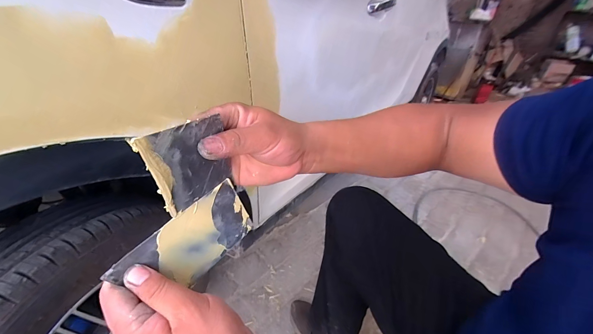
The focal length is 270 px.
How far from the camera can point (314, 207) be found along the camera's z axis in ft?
4.251

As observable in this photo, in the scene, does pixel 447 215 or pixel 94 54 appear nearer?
pixel 94 54

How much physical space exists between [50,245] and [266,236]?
0.807 metres

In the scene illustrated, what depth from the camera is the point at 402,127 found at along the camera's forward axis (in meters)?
0.364

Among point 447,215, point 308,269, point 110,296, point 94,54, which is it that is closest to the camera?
point 110,296

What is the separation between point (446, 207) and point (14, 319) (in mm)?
1506

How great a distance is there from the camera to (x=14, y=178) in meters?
0.301

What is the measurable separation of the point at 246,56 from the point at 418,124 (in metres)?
0.352

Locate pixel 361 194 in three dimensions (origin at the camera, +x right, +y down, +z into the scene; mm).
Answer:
(145, 61, 605)

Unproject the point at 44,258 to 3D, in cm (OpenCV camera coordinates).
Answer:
(-35.9, 13.1, 38.6)

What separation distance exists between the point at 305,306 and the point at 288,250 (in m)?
0.263

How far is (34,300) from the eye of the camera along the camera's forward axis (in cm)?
36.5

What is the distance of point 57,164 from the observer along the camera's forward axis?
12.98 inches

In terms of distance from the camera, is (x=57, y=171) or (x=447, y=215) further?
(x=447, y=215)

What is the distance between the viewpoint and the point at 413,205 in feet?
4.601

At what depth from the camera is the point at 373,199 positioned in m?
0.601

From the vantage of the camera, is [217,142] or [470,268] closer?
[217,142]

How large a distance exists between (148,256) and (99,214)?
0.297 m

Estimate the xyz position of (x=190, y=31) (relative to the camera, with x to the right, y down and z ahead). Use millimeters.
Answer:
(-175, -223, 447)

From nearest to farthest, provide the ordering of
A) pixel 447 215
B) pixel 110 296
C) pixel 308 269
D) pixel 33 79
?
pixel 110 296 → pixel 33 79 → pixel 308 269 → pixel 447 215

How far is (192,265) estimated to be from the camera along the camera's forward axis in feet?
0.923

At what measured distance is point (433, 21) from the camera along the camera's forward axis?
148.2 cm

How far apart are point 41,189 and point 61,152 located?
0.048m
